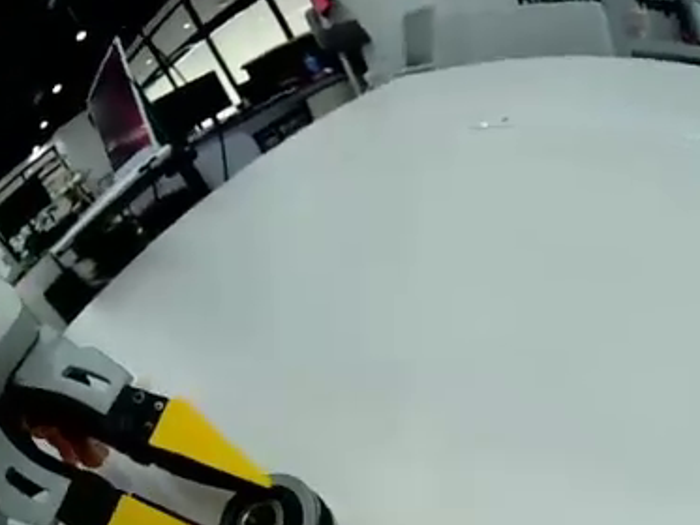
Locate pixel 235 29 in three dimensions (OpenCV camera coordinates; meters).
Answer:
(-0.982, -2.235, 3.126)

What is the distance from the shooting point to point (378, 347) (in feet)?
0.632

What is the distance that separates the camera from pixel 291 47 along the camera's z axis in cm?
263.4

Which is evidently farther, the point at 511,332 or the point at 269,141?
the point at 269,141

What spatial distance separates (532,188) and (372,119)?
0.441 metres

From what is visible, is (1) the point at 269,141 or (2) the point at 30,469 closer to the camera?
(2) the point at 30,469

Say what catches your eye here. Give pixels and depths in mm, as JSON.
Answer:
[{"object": "held wheel", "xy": [271, 522], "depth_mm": 113}]

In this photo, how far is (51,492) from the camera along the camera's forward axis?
9.4cm

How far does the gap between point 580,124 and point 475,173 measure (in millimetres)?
162

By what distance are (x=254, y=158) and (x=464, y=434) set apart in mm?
2020

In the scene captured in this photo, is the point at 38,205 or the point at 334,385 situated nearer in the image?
the point at 334,385

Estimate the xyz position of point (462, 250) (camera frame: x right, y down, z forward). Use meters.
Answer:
(0.068, -0.009, 0.235)

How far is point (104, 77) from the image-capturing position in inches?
24.03

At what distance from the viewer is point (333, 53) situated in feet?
7.138

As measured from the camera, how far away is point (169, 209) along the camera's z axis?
2.358 meters

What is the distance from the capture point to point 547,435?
0.121 metres

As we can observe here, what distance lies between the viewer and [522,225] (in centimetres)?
23.5

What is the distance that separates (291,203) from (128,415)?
12.78 inches
